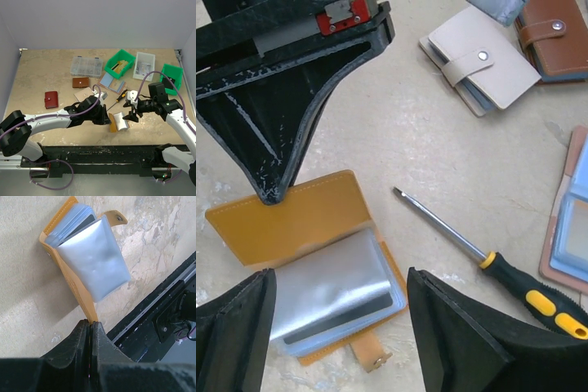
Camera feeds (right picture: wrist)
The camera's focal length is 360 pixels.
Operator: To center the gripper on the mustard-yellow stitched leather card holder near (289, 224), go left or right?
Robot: left
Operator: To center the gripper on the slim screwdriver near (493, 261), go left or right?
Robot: right
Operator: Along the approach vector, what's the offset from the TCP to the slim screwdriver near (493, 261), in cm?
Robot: 8.3cm
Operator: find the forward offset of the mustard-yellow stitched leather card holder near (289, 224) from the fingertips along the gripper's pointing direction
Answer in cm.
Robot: 6.8cm
